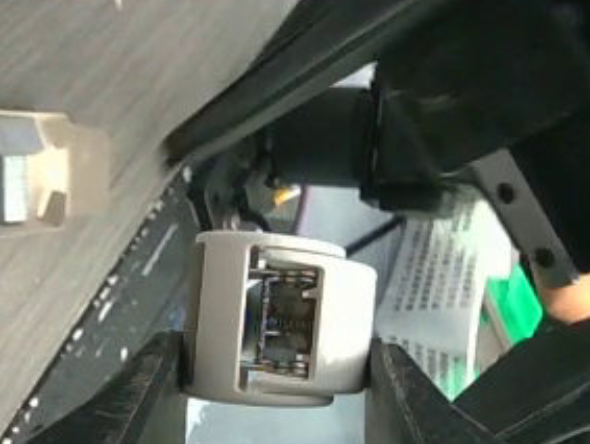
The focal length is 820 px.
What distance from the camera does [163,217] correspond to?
1.343ft

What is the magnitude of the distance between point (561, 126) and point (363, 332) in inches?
3.49

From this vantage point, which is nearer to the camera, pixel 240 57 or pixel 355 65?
pixel 355 65

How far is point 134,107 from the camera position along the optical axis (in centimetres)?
37.6

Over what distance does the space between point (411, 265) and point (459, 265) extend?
50mm

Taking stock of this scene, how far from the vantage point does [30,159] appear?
0.972 ft

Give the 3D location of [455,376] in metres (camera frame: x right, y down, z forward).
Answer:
(0.158, 0.152, 0.801)

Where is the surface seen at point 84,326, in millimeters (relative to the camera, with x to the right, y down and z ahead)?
(-91, 45, 349)

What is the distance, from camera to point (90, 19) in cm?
33.9

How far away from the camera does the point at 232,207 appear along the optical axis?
47.0cm

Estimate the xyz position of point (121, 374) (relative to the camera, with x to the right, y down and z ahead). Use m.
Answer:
(-0.025, 0.022, 0.119)

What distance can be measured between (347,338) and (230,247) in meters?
0.023

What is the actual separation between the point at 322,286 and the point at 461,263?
71.4cm

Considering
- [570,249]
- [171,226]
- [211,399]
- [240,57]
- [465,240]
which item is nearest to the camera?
[211,399]

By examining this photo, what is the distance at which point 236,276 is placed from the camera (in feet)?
0.420

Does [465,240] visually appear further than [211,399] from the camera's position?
Yes

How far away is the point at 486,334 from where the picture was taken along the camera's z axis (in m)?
0.862

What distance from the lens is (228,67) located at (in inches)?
18.52

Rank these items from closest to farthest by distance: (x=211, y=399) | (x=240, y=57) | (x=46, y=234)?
(x=211, y=399), (x=46, y=234), (x=240, y=57)

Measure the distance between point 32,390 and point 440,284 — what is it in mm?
560

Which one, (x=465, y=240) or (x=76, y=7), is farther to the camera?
(x=465, y=240)

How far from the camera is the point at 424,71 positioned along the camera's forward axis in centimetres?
18.5

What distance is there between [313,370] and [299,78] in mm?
59
